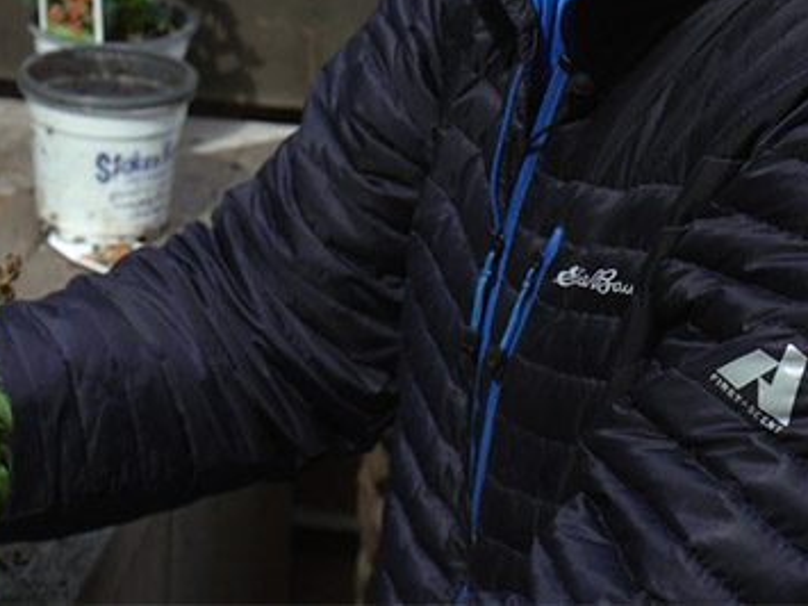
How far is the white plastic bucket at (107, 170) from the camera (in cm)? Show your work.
Endpoints: (107, 42), (107, 268)
Physical size ~ 31.1 cm
Size in pixels = 268 - 42 = 226 px
Focal length ~ 2390 px
Distance = focal length * physical size / size in pixels = 2390 * 31.1 / 226 = 328.9 cm
